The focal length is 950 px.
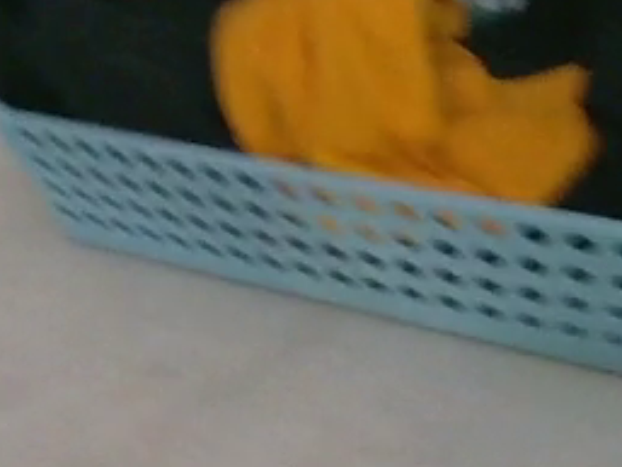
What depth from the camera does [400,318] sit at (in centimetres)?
38.2

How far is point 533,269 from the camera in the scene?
1.098 ft

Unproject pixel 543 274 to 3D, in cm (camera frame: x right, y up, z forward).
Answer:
(7.8, -1.5, 33.3)

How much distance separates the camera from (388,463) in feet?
1.112

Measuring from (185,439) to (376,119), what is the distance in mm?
138

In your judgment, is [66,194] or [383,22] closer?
[383,22]

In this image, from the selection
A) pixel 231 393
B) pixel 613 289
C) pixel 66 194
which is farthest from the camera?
pixel 66 194

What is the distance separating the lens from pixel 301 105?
1.150 feet

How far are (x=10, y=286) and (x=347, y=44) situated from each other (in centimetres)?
19.4

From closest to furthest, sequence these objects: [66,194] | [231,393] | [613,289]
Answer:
[613,289] < [231,393] < [66,194]

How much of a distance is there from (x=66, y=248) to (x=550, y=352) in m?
0.221

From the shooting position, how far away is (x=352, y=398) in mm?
361

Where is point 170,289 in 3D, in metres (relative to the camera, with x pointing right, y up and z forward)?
(-0.062, -0.025, 0.412)

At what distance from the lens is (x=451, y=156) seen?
1.156ft

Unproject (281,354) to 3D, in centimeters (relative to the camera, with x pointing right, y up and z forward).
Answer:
(-1.2, -4.9, 38.0)

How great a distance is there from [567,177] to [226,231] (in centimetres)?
13.3

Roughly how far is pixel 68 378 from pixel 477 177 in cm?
18.0

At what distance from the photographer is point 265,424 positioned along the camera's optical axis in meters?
0.356

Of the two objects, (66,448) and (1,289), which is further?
(1,289)

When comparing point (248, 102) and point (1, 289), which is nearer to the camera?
point (248, 102)

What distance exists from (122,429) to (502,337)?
14.9 cm

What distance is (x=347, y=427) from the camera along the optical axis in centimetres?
35.1

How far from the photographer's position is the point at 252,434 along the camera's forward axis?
354mm
